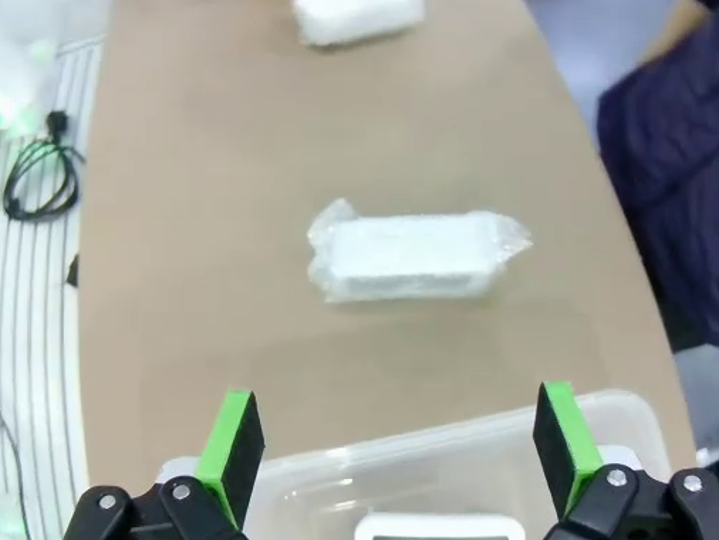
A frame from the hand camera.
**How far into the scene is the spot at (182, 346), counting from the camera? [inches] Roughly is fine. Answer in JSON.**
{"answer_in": 19}

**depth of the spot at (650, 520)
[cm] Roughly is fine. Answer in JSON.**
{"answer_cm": 8}

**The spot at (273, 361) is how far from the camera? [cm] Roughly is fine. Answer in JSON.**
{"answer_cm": 47}

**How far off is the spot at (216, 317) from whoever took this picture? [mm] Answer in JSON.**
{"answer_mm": 491}

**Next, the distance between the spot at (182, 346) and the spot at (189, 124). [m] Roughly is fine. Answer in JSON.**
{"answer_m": 0.26}

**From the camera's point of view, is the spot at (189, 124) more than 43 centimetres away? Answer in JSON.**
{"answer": true}

